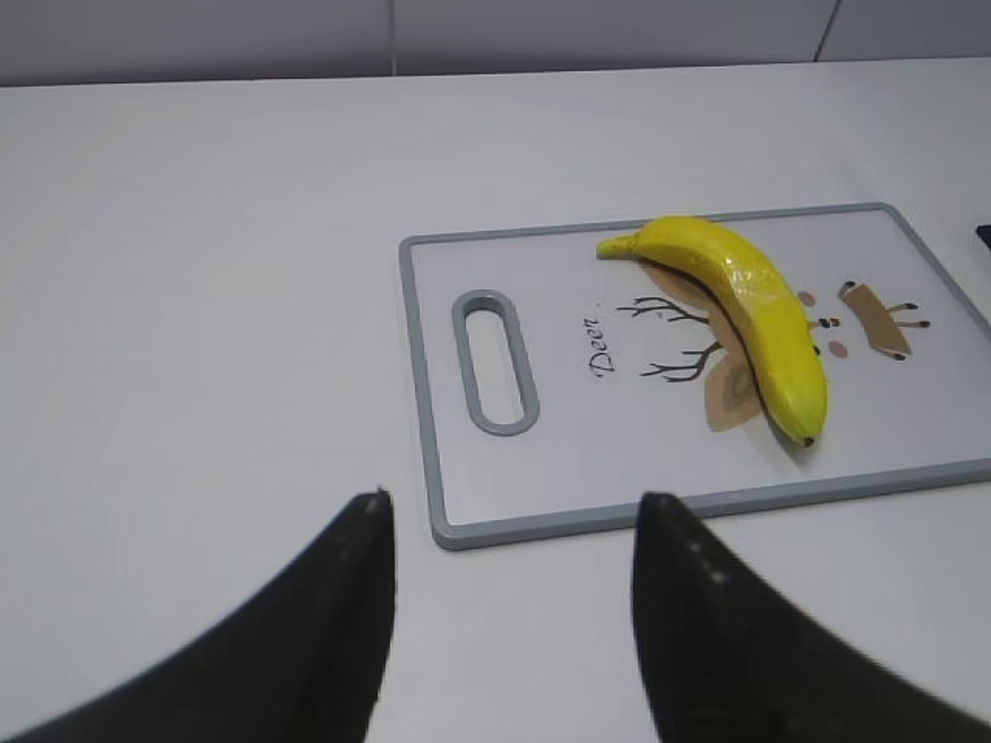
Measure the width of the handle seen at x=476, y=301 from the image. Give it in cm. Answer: 4.0
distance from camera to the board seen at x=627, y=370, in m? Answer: 0.442
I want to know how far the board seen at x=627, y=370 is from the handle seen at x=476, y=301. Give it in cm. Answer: 10.5
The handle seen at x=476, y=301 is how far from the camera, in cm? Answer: 47.6
